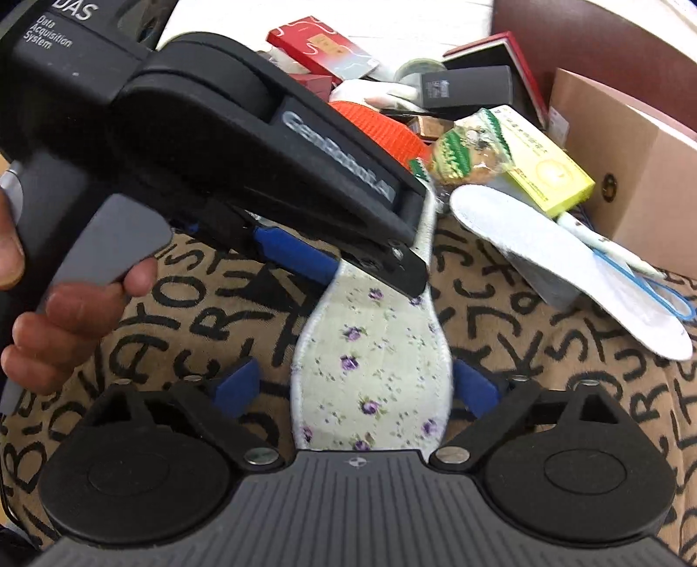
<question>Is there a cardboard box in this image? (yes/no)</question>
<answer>yes</answer>
